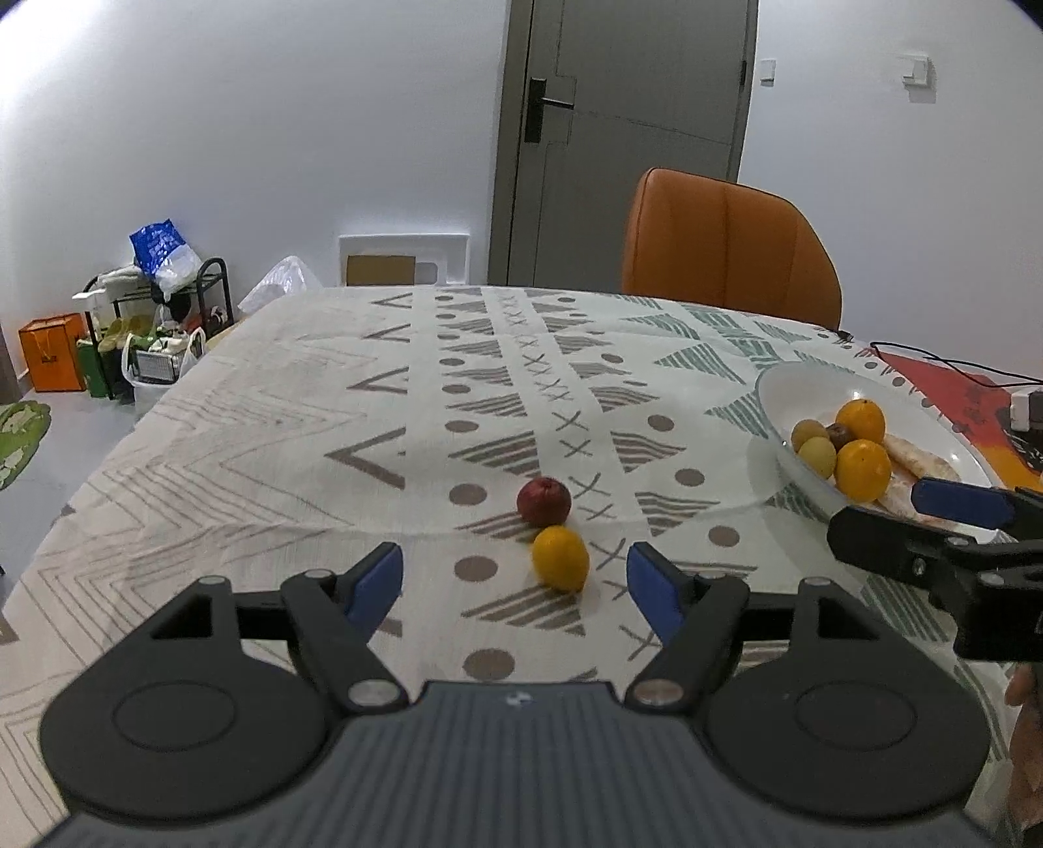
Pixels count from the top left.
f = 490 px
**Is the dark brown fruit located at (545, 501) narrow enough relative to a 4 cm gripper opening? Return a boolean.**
True

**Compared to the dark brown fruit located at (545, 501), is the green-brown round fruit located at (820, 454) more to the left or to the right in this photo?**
Right.

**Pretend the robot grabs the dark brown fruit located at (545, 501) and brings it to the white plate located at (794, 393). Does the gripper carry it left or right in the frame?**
Right.

